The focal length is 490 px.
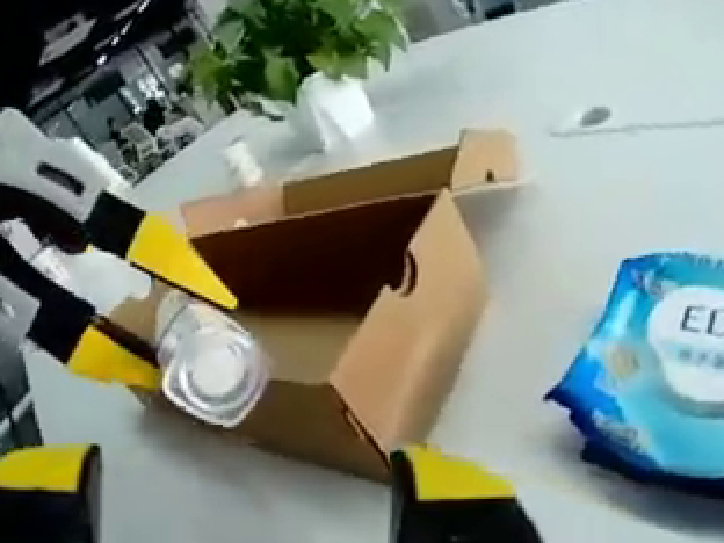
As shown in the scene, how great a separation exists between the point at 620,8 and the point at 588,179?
1.821 feet

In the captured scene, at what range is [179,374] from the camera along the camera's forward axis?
132 millimetres

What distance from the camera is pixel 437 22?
494.4 cm

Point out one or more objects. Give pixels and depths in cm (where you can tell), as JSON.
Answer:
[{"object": "bottle", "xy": [205, 370], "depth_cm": 13.4}, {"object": "tabletop", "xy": [688, 184]}, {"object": "open cardboard box", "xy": [351, 300], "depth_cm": 41.7}]

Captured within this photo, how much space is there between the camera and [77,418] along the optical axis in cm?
45.9

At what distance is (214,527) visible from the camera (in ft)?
0.901

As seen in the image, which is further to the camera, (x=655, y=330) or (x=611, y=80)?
(x=611, y=80)

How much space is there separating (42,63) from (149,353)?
582.2cm

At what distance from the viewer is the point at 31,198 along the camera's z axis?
0.541 ft

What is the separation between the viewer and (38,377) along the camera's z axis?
607 millimetres

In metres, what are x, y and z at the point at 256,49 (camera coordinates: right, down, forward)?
(-0.148, -0.333, 0.668)

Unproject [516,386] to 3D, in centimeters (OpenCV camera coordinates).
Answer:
(9.3, 6.7, 27.3)

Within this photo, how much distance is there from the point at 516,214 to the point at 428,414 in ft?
0.688

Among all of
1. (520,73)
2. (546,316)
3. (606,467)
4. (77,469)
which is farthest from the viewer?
(520,73)

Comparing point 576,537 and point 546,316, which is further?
point 546,316

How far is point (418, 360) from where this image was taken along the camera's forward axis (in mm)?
263

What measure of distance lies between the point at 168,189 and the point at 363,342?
1.183 meters

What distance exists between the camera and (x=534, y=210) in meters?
0.399
